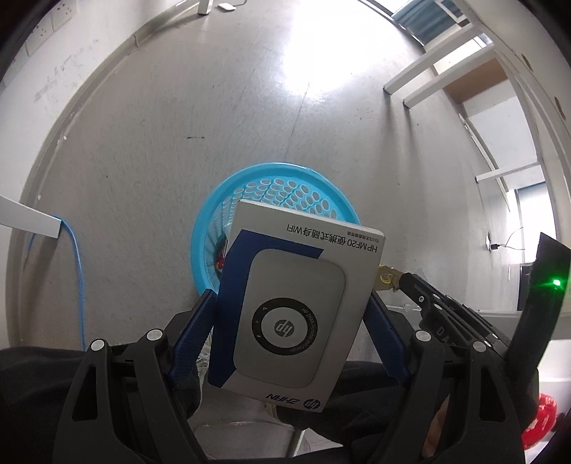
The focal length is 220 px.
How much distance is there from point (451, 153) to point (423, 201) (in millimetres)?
716

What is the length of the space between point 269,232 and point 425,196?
3.406 ft

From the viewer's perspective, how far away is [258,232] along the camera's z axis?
110 millimetres

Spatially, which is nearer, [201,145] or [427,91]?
[201,145]

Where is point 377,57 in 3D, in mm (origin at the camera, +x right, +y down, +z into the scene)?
(583, -1176, 998)

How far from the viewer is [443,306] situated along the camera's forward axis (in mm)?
128

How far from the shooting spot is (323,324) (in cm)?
10.8

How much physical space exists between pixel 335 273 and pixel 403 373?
0.06 metres

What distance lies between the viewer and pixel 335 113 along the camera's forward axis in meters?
0.74

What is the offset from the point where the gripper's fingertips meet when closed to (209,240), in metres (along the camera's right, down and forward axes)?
(-0.126, -0.027, 0.204)

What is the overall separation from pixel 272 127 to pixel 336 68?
55.7 cm

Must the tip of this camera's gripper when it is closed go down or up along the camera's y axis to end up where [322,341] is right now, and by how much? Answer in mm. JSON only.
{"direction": "down", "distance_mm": 23}

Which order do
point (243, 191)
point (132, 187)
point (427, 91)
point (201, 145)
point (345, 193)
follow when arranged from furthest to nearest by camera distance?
1. point (427, 91)
2. point (345, 193)
3. point (201, 145)
4. point (132, 187)
5. point (243, 191)

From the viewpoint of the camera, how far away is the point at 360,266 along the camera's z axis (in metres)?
0.11

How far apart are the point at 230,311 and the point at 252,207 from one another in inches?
2.24

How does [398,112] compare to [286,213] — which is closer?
[286,213]

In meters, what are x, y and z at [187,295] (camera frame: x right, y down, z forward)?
(-0.243, 0.144, 0.475)

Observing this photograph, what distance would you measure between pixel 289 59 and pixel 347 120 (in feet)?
1.21

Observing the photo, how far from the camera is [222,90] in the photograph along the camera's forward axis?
0.57 meters

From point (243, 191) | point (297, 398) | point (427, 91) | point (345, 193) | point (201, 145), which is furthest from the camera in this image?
point (427, 91)

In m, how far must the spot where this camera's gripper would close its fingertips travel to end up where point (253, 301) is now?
0.03

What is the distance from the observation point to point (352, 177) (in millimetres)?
715

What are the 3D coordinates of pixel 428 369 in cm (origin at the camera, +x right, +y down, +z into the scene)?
(5.0, 4.8, 5.5)

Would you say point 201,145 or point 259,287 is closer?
point 259,287

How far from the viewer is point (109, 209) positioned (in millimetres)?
417

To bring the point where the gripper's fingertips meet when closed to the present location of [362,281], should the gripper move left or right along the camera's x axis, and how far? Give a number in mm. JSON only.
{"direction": "right", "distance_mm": 38}

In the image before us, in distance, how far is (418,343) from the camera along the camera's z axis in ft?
0.23
